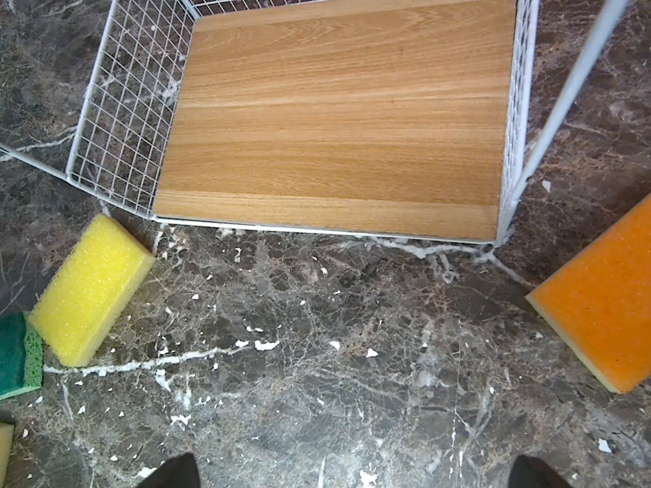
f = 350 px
1. Gripper's trailing side when heading for the yellow sponge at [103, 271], camera view: left or right?
right
2. After exchanging the two side halves of this picture, would the right half contain the yellow sponge?
yes
